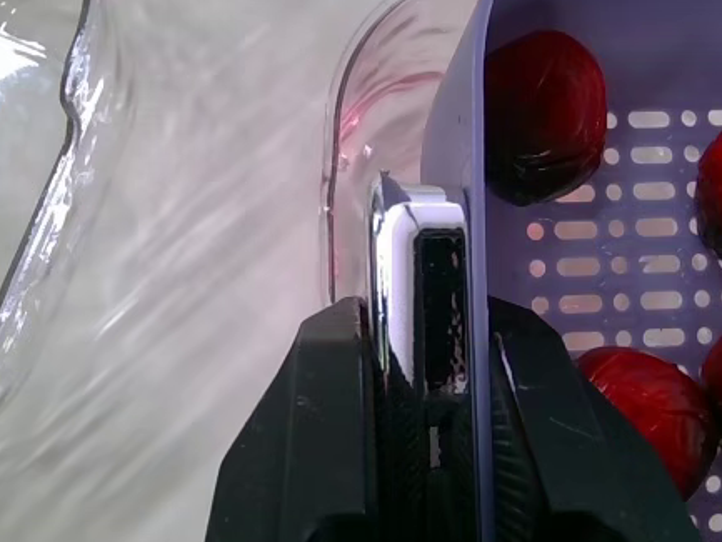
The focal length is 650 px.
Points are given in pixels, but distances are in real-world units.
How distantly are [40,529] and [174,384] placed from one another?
0.182 ft

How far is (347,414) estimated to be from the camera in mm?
65

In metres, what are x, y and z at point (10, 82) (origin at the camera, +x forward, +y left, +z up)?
(0.195, 0.106, 0.057)

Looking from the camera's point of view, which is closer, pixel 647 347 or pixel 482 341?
pixel 482 341

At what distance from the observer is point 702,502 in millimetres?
140

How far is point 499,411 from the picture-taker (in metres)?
0.068

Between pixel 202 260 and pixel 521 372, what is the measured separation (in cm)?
14.7

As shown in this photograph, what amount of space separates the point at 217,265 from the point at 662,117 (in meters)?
0.129

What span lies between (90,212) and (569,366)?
16.5 centimetres

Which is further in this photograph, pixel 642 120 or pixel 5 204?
pixel 5 204

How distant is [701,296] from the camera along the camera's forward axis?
14.6 centimetres

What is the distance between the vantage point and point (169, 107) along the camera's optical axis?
0.661 feet

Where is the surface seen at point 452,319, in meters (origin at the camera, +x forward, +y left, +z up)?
(0.069, -0.010, -0.005)

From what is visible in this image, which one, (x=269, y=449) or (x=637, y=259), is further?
(x=637, y=259)

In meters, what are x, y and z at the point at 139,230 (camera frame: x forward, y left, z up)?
(0.198, 0.068, 0.012)

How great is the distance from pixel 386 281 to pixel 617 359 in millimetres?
80

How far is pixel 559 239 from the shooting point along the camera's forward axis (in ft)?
0.468

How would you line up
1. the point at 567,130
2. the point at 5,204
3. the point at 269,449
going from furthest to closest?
the point at 5,204, the point at 567,130, the point at 269,449

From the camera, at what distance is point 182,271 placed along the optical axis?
0.655ft

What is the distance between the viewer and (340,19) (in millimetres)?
212

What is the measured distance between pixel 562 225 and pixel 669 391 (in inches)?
1.58

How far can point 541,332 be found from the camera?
0.078 metres

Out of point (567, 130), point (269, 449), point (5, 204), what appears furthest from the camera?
point (5, 204)
